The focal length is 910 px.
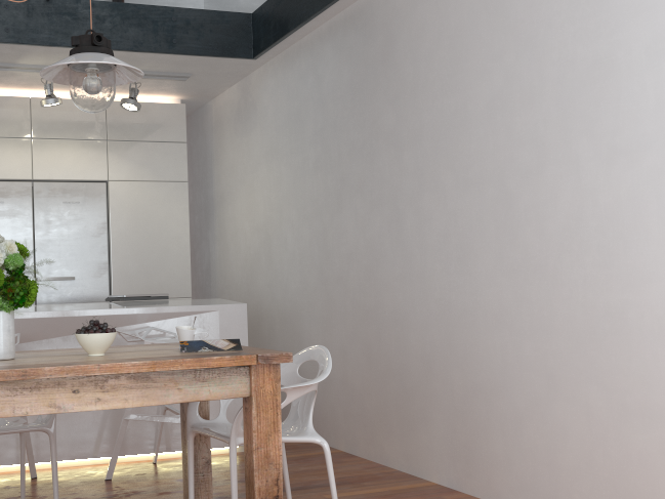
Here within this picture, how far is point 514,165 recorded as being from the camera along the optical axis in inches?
149

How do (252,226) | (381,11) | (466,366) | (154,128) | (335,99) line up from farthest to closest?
(154,128) > (252,226) > (335,99) > (381,11) > (466,366)

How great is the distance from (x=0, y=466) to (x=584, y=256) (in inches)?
128

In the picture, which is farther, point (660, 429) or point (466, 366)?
point (466, 366)

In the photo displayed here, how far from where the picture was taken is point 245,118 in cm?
665

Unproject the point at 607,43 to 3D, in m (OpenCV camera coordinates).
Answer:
(0.96, -0.72, 3.30)

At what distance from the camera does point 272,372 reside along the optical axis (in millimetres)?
3005

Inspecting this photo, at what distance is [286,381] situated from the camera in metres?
3.75

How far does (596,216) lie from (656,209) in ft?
0.91

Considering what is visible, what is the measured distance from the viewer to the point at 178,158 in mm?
7096

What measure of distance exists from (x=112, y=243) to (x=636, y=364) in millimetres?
4571

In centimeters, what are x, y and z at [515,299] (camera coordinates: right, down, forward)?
(75, 21, 378)

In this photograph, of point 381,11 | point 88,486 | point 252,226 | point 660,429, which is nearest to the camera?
point 660,429

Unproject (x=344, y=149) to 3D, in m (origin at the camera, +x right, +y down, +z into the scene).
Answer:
(0.07, -0.57, 5.18)

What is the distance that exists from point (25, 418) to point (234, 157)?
294 centimetres

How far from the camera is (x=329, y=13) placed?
5221 millimetres

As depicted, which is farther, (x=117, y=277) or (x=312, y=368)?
(x=117, y=277)

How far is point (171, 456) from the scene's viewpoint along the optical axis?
513cm

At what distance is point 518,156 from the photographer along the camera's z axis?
12.3 ft

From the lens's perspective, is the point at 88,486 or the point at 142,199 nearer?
the point at 88,486

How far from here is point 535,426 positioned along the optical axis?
12.0 ft

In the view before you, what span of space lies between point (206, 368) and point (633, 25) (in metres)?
1.84

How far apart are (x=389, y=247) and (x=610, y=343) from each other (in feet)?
5.32
